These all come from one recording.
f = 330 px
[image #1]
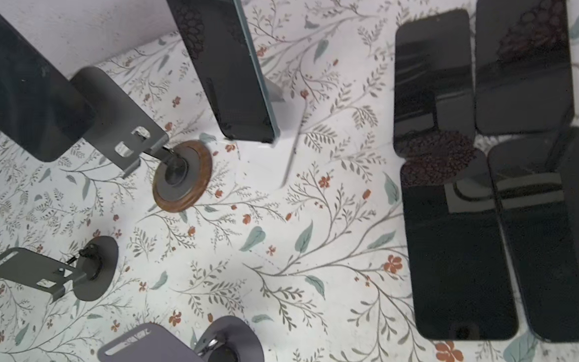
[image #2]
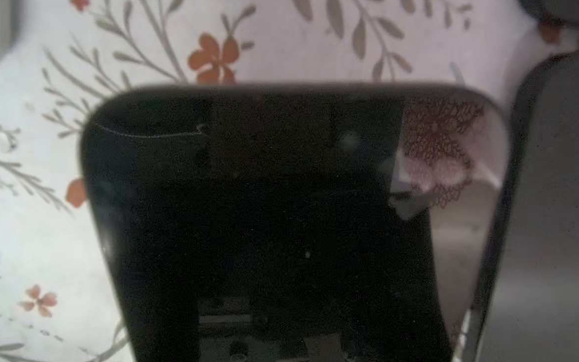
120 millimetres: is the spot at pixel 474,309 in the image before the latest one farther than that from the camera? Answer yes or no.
yes
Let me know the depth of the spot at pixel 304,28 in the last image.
85 millimetres
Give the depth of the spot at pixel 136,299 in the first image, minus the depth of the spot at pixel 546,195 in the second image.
313 millimetres
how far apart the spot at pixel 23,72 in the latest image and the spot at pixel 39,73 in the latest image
4 millimetres
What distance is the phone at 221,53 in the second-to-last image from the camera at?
301 millimetres
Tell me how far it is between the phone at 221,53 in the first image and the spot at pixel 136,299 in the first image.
287 millimetres
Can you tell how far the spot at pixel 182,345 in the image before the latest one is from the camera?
243 millimetres
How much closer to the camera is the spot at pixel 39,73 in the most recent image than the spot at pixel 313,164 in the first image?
276 millimetres
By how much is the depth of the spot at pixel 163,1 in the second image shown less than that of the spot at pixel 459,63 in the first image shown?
237 millimetres
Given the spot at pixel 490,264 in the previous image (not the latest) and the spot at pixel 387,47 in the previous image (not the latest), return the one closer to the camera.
the spot at pixel 490,264 in the previous image (not the latest)
